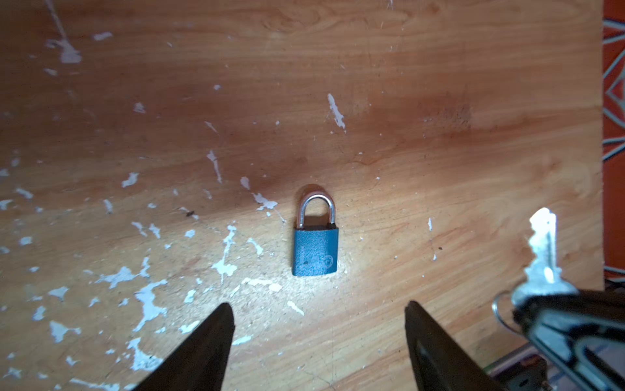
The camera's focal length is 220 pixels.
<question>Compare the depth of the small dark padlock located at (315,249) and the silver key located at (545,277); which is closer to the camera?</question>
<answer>small dark padlock</answer>
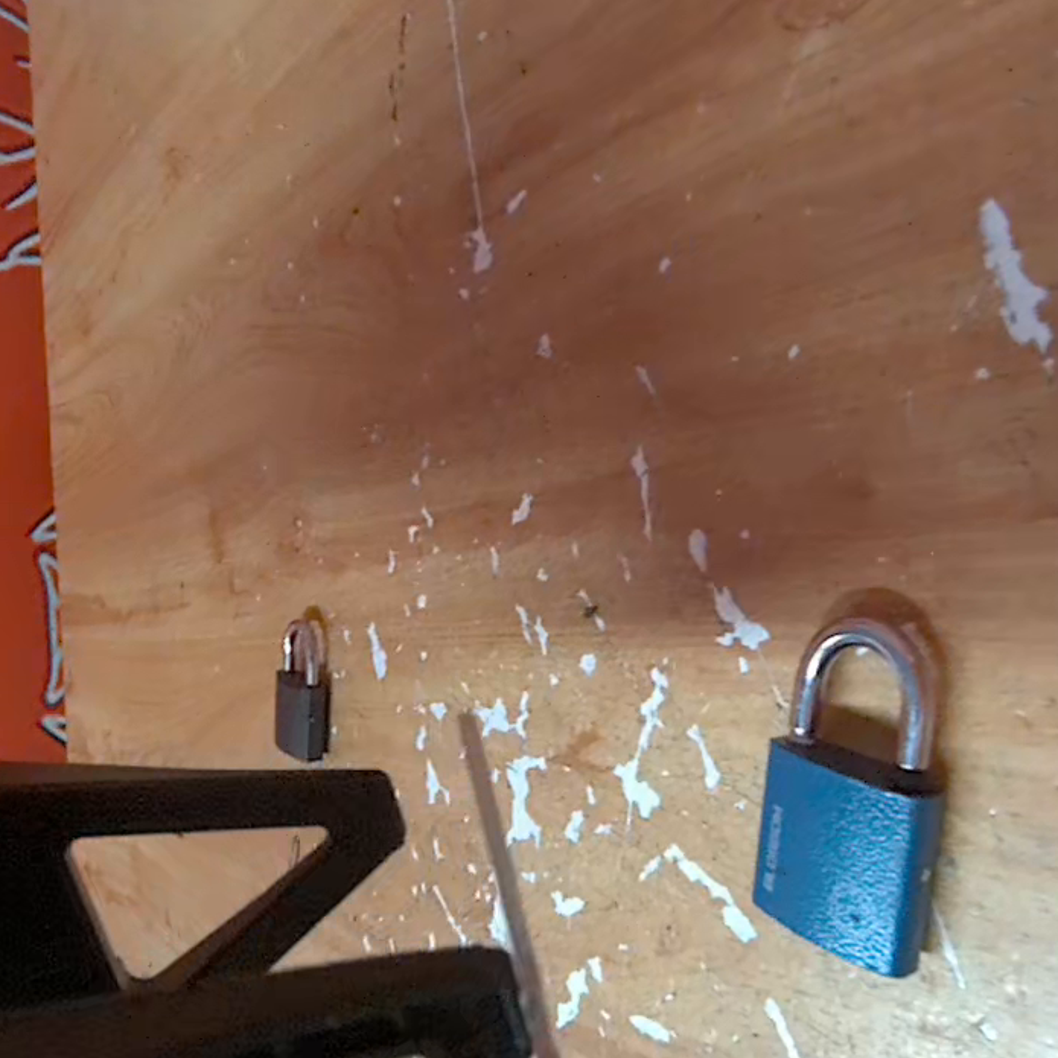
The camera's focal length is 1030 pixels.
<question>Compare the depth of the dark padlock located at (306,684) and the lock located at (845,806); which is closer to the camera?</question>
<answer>lock</answer>
